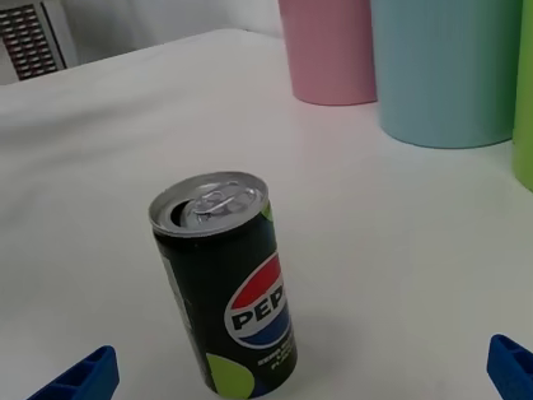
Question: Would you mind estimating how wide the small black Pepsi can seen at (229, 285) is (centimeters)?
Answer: 4.9 cm

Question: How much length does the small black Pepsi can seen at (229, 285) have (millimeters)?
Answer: 113 mm

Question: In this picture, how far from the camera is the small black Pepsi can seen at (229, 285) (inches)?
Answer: 8.4 in

